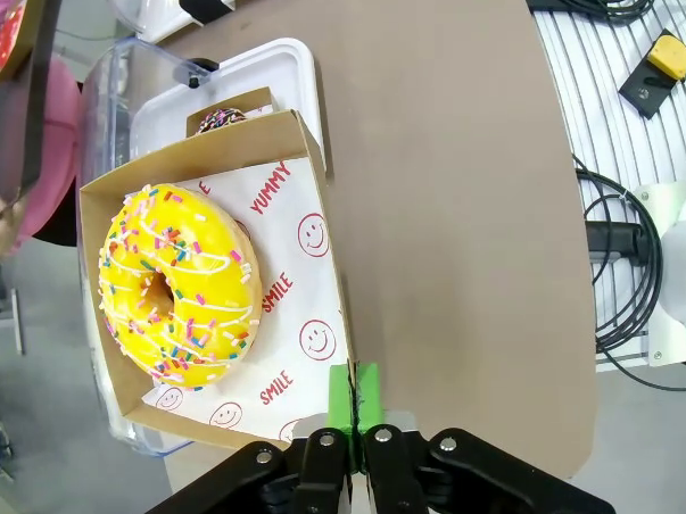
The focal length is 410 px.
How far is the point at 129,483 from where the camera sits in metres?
1.910

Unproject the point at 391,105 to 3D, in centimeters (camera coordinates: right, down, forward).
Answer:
(5.3, -16.4, 42.2)

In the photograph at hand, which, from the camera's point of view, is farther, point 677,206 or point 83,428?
point 83,428

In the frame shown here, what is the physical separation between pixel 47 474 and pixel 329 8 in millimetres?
3698

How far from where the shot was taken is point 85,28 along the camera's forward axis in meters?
2.091

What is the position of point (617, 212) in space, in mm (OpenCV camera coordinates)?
(355, -60, 449)

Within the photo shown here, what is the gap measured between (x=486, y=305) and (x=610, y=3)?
0.498m

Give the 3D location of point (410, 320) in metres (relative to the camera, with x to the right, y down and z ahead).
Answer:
(0.069, 0.065, 0.415)

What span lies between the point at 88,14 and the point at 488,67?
298.2 cm

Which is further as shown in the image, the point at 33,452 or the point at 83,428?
the point at 33,452

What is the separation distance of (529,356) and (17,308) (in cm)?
337.9

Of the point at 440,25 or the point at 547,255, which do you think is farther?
the point at 440,25

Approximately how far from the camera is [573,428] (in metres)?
0.348

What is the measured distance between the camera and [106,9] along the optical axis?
6.611 ft

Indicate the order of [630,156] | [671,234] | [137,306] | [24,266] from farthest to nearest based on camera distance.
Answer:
[24,266]
[630,156]
[671,234]
[137,306]

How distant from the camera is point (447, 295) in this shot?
40.1cm

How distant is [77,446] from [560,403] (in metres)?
2.864

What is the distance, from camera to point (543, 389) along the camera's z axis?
363 mm

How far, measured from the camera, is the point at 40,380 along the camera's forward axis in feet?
7.525

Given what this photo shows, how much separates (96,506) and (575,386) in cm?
304.2

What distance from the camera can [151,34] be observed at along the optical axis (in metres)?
0.542

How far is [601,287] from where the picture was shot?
446 mm

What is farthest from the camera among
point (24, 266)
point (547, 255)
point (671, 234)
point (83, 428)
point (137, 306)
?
point (24, 266)
